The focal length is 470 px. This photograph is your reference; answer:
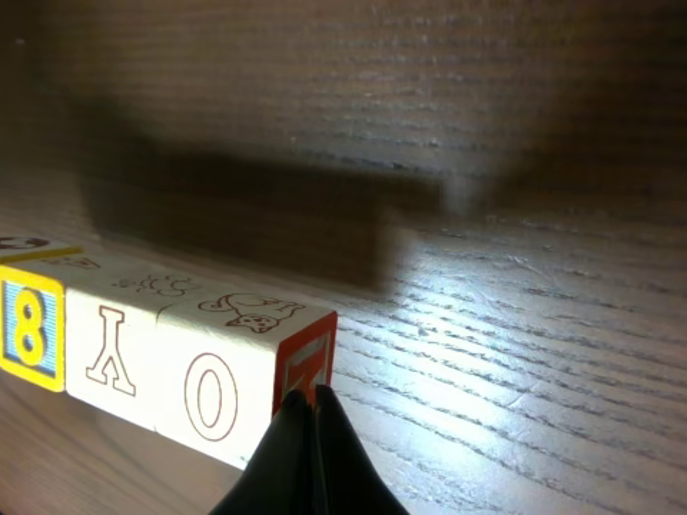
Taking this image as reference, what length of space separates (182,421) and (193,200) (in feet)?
0.248

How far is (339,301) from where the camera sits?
140 millimetres

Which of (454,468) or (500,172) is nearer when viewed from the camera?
(500,172)

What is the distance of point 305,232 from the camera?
136 millimetres

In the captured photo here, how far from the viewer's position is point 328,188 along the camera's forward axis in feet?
0.422

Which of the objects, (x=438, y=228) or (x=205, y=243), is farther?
(x=205, y=243)

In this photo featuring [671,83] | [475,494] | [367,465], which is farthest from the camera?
[475,494]

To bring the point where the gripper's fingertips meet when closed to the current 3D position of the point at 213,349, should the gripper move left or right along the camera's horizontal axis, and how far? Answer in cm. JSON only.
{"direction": "left", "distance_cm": 1.7}

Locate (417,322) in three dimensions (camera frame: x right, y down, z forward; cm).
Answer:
(2.0, 1.8, 13.2)

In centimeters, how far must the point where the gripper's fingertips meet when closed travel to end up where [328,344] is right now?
2.3

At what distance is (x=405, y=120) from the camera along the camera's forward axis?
0.115m

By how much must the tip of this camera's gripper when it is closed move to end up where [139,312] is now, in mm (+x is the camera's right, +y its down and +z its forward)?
(-36, -22, 5)

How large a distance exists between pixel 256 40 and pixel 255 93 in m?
0.014

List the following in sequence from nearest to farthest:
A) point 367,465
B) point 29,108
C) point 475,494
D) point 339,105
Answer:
1. point 367,465
2. point 339,105
3. point 475,494
4. point 29,108

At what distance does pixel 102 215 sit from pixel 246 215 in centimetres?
6.7

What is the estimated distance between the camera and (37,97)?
6.38 inches

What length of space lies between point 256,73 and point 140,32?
43mm

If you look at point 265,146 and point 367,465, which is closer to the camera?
point 367,465

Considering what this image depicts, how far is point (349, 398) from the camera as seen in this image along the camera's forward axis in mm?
151

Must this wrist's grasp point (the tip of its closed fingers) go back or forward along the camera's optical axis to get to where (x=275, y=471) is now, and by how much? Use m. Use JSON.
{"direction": "back", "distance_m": 0.031}

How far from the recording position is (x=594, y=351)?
0.381 ft

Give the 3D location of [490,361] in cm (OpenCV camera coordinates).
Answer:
(3.9, 2.8, 12.7)

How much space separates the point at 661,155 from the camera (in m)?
0.098

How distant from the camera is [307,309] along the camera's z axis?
0.110 meters

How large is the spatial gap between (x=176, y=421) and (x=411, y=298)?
0.068m

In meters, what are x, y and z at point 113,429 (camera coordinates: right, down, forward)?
(-0.113, 0.085, 0.219)
